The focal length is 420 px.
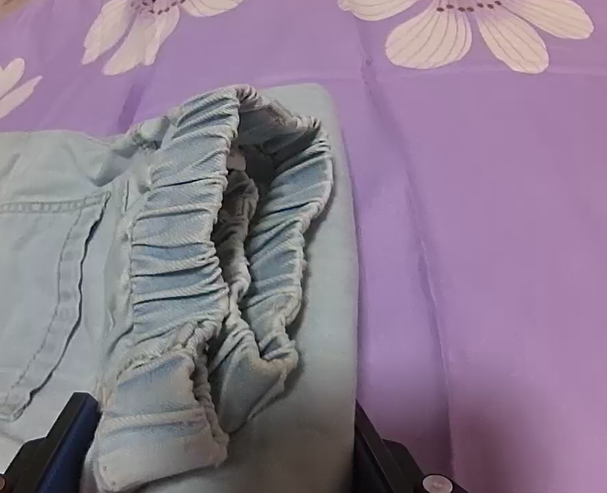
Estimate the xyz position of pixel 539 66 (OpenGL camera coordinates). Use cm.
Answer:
(16.9, 12.7, -24.2)

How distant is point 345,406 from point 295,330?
24 millimetres

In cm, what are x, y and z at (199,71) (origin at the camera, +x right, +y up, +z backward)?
(-7.2, 13.3, -29.1)

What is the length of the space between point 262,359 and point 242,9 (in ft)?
1.09

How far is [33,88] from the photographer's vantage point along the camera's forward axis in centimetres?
39.4

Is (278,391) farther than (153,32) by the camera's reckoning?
No

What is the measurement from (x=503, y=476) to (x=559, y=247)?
93 mm

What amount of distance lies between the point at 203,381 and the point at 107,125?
0.25 m

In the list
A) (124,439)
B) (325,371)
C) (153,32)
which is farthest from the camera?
(153,32)

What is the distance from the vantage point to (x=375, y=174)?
0.19 m

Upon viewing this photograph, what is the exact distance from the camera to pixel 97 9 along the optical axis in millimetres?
400

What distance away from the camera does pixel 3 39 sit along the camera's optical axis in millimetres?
441

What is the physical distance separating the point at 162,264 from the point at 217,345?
25 mm

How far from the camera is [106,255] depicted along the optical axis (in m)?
0.15

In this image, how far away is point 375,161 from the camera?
19.6 centimetres

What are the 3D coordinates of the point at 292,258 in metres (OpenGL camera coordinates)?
(-0.003, -0.003, -0.118)

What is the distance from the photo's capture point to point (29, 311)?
0.15 m

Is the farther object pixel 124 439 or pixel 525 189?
pixel 525 189

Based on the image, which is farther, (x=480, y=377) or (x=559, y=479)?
(x=480, y=377)

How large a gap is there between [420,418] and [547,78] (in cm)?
23.8

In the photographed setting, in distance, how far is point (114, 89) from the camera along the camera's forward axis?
318 mm

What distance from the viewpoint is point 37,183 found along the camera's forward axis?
0.18 m

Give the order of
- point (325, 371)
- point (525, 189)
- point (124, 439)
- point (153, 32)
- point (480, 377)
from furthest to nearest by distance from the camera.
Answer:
point (153, 32) → point (525, 189) → point (480, 377) → point (325, 371) → point (124, 439)
